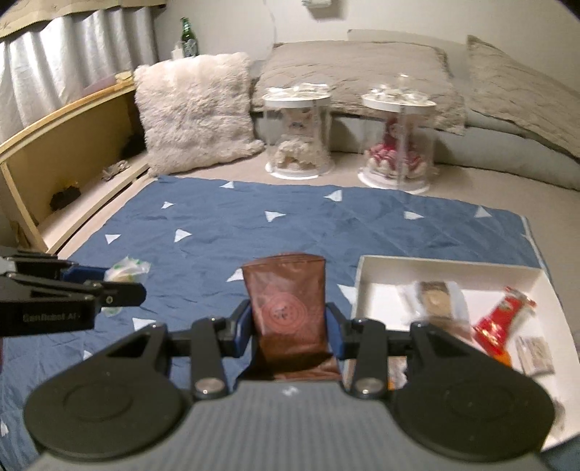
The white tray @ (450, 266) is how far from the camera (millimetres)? About 338 millimetres
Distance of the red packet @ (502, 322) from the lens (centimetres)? About 26 centimetres
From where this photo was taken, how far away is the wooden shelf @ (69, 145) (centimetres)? About 62 centimetres
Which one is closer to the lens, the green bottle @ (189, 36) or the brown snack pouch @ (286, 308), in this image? The brown snack pouch
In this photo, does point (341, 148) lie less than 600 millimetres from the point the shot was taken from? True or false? False
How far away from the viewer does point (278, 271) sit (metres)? About 0.13 metres
